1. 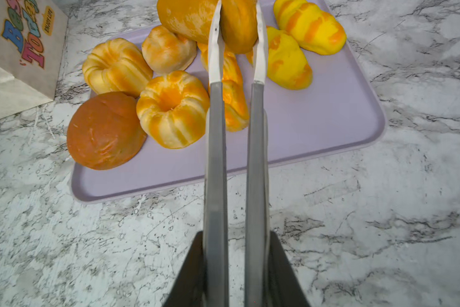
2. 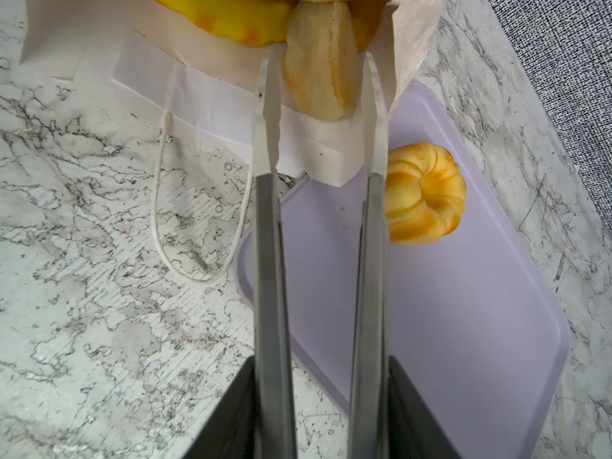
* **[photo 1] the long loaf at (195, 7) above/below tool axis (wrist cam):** 8.9 centimeters up.
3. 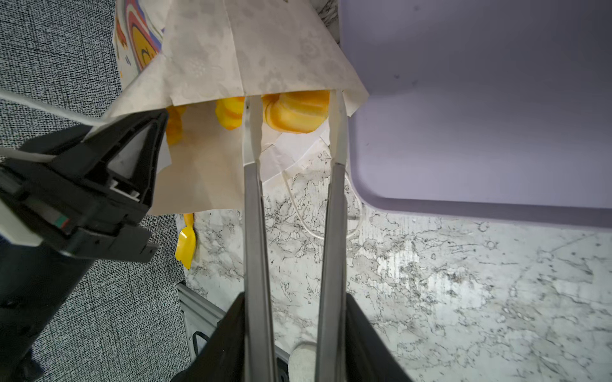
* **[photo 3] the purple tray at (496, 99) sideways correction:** 13.8 centimeters right.
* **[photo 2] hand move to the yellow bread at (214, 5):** 6.9 centimeters left, 10.7 centimeters up and 16.8 centimeters forward.
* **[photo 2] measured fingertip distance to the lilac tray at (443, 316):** 25.2 centimeters.
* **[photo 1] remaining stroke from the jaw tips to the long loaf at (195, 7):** 13.3 centimeters.
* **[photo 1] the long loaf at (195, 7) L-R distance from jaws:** 3.4 centimeters left.
